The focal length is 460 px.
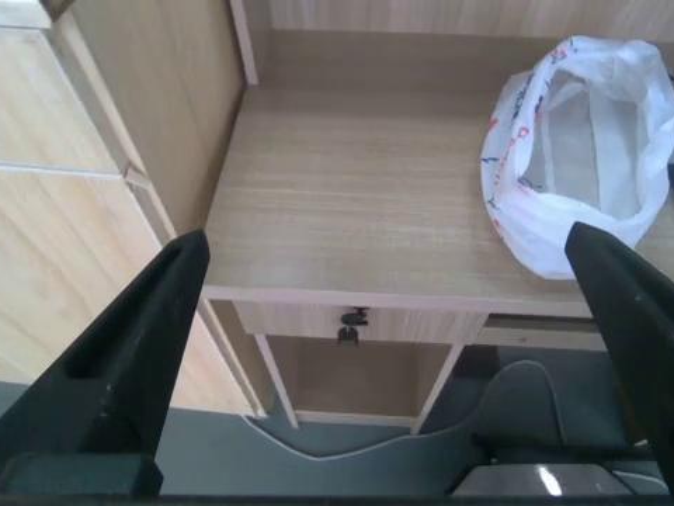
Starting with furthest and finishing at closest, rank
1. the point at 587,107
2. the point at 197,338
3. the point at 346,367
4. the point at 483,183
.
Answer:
the point at 346,367
the point at 197,338
the point at 587,107
the point at 483,183

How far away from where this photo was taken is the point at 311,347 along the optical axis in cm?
103.5

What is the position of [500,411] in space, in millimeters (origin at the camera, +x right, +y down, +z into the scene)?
(381, 369, 1067)

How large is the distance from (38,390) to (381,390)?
962 millimetres

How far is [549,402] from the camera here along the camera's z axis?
1.076m

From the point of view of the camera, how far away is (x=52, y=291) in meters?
0.600

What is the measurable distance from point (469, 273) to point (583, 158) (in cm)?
23.0

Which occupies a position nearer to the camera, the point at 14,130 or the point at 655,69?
the point at 14,130

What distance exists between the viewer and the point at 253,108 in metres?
0.613

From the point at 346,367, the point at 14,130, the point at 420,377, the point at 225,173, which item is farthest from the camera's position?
the point at 346,367

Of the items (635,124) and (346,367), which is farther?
(346,367)

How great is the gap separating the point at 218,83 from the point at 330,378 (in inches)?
26.00

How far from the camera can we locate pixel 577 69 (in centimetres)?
58.3

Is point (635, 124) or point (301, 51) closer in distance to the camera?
point (635, 124)

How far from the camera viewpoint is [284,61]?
676 millimetres

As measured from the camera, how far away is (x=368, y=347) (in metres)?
1.043

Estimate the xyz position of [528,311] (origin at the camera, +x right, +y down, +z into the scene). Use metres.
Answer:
(0.192, 0.059, 0.460)

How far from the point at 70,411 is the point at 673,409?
0.107 m

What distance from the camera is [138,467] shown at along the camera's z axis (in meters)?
0.066

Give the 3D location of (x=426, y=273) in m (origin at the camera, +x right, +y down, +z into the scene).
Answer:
(0.090, 0.021, 0.468)

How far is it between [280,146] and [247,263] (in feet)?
0.570

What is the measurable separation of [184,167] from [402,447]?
31.82 inches

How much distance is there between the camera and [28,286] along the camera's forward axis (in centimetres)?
59.6
